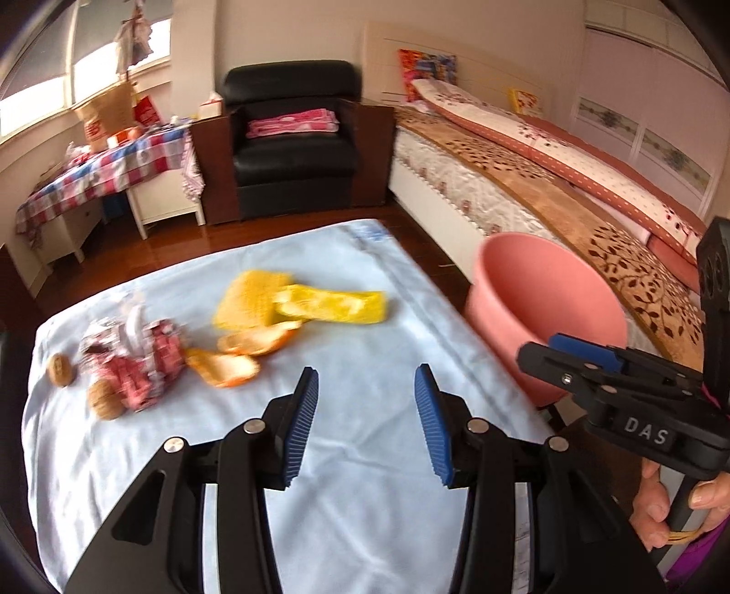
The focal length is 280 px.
Which sits closer to the camera, the yellow wrapper @ (302, 302) or the black armchair @ (285, 174), in this frame? -> The yellow wrapper.
What's the depth to the light blue cloth @ (366, 518)? (in centimeters) -> 14.4 cm.
how long is the yellow wrapper @ (302, 302)
(in centimeters) -> 9.9 cm.
Tell me if the yellow wrapper @ (302, 302) would slide into a 3.6 cm opening without touching the sides. (Y/N) -> Y.
